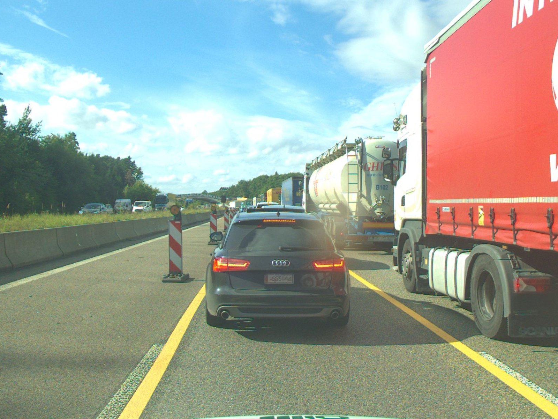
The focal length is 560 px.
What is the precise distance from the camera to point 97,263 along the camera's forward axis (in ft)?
49.2

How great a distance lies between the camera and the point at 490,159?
6647 millimetres

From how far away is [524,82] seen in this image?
5915 millimetres

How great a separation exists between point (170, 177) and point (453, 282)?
6133 millimetres

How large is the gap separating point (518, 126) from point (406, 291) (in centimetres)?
500

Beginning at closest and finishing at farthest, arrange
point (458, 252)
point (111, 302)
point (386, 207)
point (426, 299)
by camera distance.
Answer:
point (458, 252)
point (111, 302)
point (426, 299)
point (386, 207)

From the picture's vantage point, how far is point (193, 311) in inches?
324

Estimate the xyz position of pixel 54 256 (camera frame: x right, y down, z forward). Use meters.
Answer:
(-6.42, 1.28, 16.10)

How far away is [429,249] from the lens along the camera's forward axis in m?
9.76

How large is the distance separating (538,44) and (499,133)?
3.75 ft

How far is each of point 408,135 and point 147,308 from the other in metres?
5.81

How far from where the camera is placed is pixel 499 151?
6504 millimetres

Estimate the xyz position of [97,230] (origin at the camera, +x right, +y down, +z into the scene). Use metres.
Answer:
(-6.80, 0.76, 21.00)

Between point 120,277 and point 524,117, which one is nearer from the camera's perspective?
point 524,117

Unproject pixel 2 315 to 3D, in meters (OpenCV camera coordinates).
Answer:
(-3.86, 1.40, 7.86)

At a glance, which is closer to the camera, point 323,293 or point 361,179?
point 323,293

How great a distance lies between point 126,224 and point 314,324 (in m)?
20.4

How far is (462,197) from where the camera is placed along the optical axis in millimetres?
7668

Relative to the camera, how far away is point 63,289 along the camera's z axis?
10234mm

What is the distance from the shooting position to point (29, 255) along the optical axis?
1453 cm

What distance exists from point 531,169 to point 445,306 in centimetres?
367

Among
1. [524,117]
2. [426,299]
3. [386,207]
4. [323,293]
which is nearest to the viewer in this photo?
[524,117]
